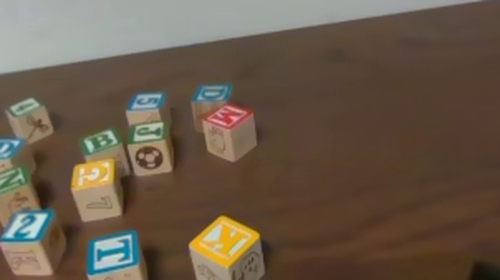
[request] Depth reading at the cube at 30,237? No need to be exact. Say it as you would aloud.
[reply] three hundred thirty millimetres
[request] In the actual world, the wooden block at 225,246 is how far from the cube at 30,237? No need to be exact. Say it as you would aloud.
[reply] one hundred twenty-two millimetres
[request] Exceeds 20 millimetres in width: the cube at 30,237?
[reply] yep
